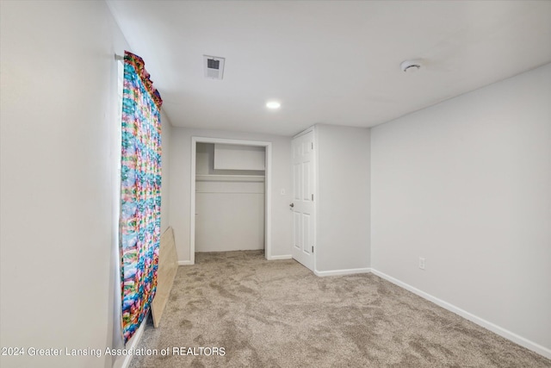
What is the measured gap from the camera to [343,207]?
3.78 metres

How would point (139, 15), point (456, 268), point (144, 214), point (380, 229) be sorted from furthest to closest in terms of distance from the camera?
point (380, 229) → point (456, 268) → point (144, 214) → point (139, 15)

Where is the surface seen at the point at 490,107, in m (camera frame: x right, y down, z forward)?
(1.96, -0.70, 2.30)

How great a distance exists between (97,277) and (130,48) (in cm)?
150

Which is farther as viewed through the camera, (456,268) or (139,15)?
(456,268)

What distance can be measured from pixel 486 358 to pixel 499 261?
0.79m

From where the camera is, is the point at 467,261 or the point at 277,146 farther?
the point at 277,146

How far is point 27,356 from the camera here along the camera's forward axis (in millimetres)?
766

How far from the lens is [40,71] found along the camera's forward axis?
82 cm

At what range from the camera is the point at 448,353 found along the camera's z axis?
1901 millimetres

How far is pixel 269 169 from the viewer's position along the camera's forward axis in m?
4.43

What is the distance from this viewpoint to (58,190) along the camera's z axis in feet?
3.07

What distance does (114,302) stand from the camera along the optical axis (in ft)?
4.94

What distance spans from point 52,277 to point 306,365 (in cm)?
162

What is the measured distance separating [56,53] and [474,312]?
3.47 meters

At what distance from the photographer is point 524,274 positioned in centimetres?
202

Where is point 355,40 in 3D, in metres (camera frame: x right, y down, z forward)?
(0.52, -0.93, 1.64)

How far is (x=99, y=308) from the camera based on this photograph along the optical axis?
4.27 ft

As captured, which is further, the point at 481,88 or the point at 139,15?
the point at 481,88

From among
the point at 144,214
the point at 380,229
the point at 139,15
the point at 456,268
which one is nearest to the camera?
the point at 139,15

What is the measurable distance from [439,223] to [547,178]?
994 mm

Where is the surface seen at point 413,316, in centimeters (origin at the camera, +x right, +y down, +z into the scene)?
(134, 129, 245)

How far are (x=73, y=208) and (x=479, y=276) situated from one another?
3110 mm
